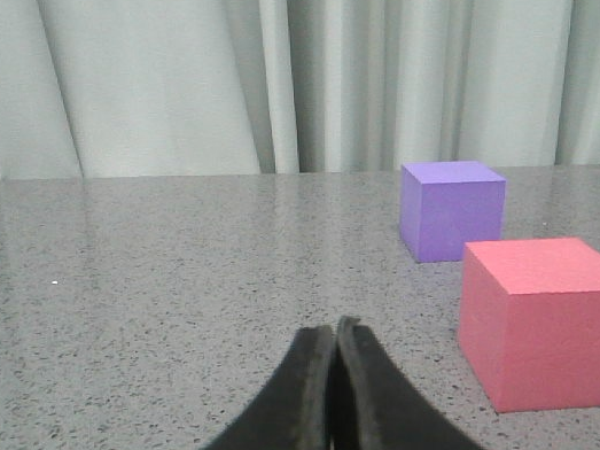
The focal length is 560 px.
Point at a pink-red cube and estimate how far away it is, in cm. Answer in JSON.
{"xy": [550, 320], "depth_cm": 23.8}
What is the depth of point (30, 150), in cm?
61.8
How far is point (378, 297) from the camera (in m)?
0.356
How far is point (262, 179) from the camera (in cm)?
62.5
